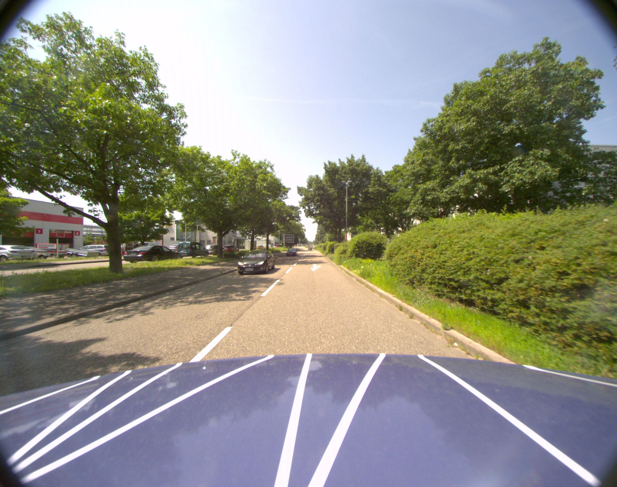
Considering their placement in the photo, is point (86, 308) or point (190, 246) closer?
point (86, 308)

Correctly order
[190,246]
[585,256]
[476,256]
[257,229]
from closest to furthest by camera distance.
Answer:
1. [585,256]
2. [476,256]
3. [190,246]
4. [257,229]

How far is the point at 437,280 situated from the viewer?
16.0ft

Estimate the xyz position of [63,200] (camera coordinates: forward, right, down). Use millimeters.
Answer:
(9544, -10840, -2013)

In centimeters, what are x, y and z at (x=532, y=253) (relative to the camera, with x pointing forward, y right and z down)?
(337, 346, 11)

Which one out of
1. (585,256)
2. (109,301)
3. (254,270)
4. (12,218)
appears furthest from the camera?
(12,218)

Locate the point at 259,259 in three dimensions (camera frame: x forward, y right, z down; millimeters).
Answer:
(12896, -2993, 795)

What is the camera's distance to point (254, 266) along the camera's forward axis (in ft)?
39.6

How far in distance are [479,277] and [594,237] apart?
135 cm

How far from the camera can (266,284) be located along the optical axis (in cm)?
959

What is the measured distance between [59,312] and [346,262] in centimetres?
1217

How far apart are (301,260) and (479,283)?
845 inches

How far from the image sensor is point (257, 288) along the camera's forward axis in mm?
8891

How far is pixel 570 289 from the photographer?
2.61 meters

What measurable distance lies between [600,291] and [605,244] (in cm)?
71

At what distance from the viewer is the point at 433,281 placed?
5171 millimetres

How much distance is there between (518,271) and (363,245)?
1180cm

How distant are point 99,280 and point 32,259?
1639 cm

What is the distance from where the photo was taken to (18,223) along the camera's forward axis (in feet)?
51.8

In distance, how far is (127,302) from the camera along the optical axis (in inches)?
259

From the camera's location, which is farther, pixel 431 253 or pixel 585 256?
pixel 431 253

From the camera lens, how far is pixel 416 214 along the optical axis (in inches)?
1127
